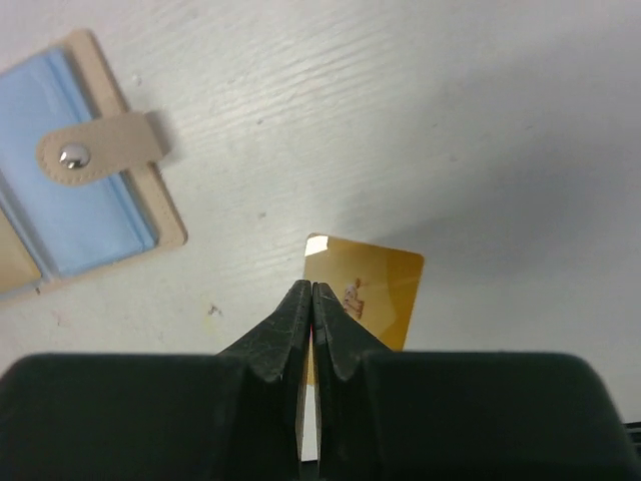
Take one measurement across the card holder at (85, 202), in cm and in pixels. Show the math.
Physical span ≈ 10.2 cm
Edges: (33, 56), (94, 272)
Apparent span = sqrt((94 - 33)^2 + (272 - 56)^2) = 224 px
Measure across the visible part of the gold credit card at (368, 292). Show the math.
Physical span ≈ 5.2 cm
Edges: (304, 277), (413, 303)
Apparent span = sqrt((413 - 304)^2 + (303 - 277)^2) = 112 px
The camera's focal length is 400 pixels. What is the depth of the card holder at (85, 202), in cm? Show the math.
Depth = focal length * physical span / apparent span = 400 * 10.2 / 224 = 18.2 cm
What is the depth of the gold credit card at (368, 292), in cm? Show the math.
Depth = focal length * physical span / apparent span = 400 * 5.2 / 112 = 18.6 cm
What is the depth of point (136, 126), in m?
0.164
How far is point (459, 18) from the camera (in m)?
0.142
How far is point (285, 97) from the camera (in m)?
0.163
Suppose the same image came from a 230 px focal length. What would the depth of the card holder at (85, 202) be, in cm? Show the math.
Depth = focal length * physical span / apparent span = 230 * 10.2 / 224 = 10.5 cm
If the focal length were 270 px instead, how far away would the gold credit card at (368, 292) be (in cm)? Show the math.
Depth = focal length * physical span / apparent span = 270 * 5.2 / 112 = 12.5 cm
